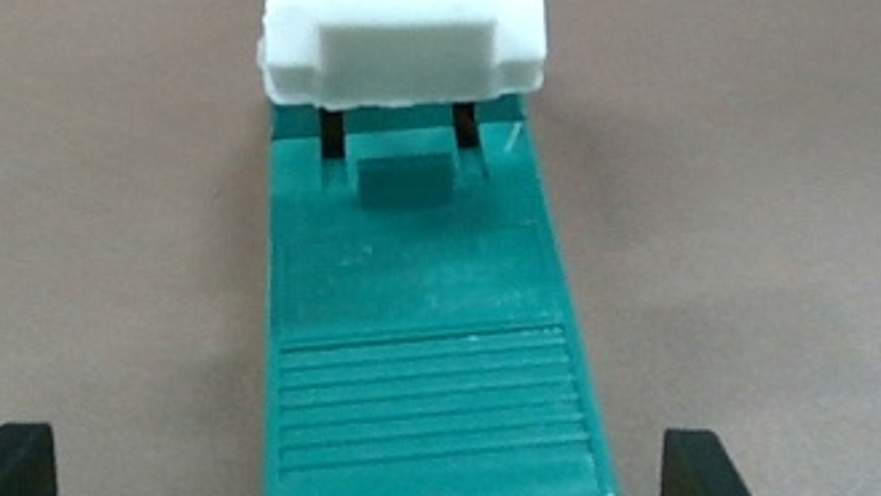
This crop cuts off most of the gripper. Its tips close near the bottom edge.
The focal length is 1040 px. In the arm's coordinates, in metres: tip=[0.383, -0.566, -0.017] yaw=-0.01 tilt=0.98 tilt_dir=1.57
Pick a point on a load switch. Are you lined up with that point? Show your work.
Load switch: pixel (432, 325)
Going straight down, the gripper lands at: (358, 487)
Gap right in the image: about 0.013 m
Gap up in the image: about 0.004 m
Image right, in the arm's axes = (cos(yaw), sin(yaw)) = (cos(-0.01), sin(-0.01)) = (1.000, -0.010)
Image up, in the arm's axes = (-sin(yaw), cos(yaw)) = (0.010, 1.000)
Move = gap right * image right + gap up * image up = 0.013 * (1.000, -0.010) + 0.004 * (0.010, 1.000) = (0.013, 0.004) m
Target = tip + move = (0.383, -0.566) + (0.013, 0.004) = (0.396, -0.562) m
Length of the move = sqrt(0.013^2 + 0.004^2) = 0.014 m
Lined up (within 0.02 m)? 0.014 < 0.02, so yes
